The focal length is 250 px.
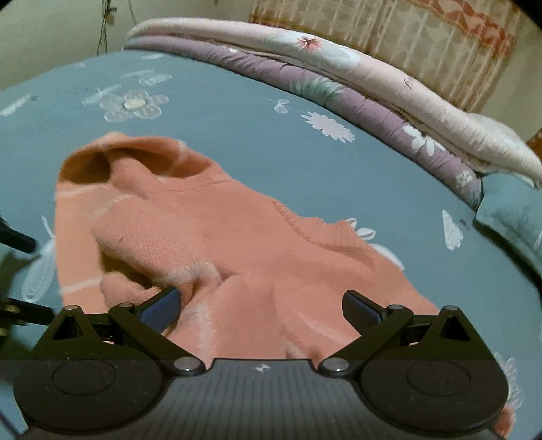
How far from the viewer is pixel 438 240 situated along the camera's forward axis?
39.2 centimetres

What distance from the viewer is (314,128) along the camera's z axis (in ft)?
1.785

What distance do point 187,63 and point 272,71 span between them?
1.057 ft

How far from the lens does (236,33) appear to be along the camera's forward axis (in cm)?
67.6

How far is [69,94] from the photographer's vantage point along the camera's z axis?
437mm

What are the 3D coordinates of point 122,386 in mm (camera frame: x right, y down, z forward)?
(-31, 34, 42)

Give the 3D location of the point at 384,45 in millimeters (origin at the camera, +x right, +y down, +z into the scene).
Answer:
(990, -1524, 1444)

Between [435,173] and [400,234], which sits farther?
[435,173]

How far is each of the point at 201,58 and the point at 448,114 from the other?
85.4 cm

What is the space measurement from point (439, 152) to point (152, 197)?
729 millimetres

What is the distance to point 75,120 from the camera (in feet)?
1.202

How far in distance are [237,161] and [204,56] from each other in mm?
677

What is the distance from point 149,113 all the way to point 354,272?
460 mm

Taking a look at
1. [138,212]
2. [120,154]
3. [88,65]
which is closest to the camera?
[138,212]

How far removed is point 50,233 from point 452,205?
80.0 cm

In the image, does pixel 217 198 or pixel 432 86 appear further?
pixel 432 86

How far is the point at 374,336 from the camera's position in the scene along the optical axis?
6.7 centimetres

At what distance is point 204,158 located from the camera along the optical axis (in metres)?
0.330

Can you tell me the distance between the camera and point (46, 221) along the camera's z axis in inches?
8.77

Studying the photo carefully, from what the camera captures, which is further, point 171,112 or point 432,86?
point 432,86

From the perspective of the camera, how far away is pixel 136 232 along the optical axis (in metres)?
0.149

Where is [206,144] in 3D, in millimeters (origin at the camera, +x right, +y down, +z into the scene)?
(-92, -146, 392)

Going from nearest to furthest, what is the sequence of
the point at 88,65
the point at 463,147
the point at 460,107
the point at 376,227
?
the point at 376,227 → the point at 463,147 → the point at 88,65 → the point at 460,107
